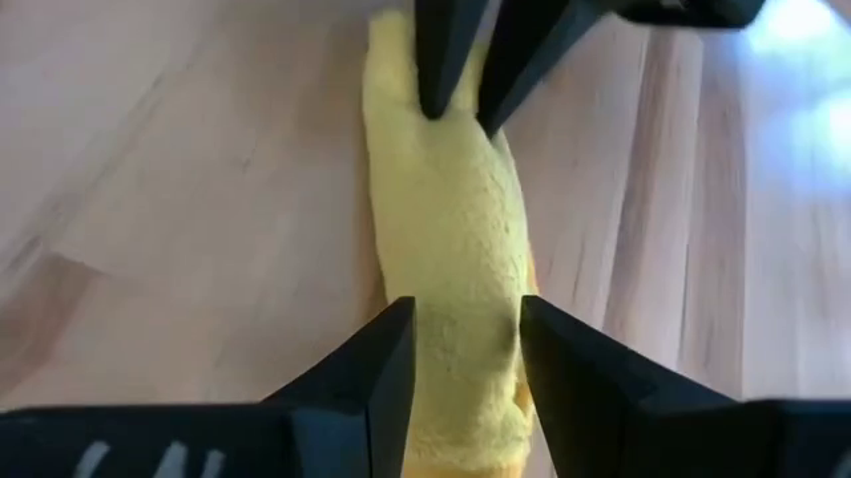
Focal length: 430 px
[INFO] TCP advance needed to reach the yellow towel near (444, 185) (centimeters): 2.8
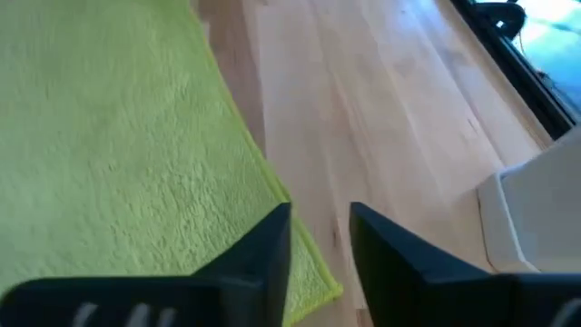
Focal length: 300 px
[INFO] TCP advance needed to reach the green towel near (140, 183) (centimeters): 6.0
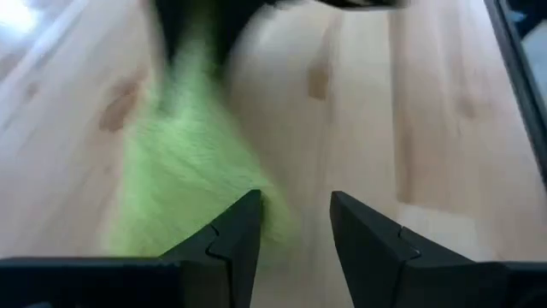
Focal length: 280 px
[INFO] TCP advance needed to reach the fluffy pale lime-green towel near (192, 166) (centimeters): 3.0
